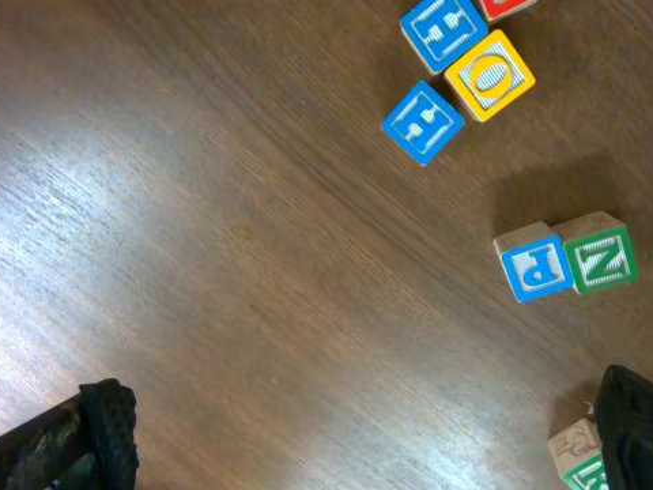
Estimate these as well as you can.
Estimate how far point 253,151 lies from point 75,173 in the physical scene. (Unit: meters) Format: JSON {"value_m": 0.126}
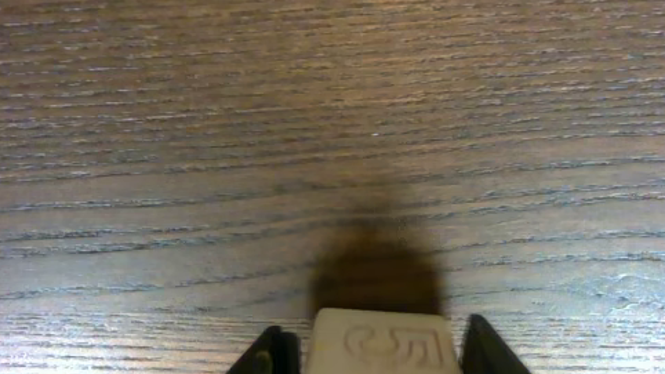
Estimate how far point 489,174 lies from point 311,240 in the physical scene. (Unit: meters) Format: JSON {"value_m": 0.042}
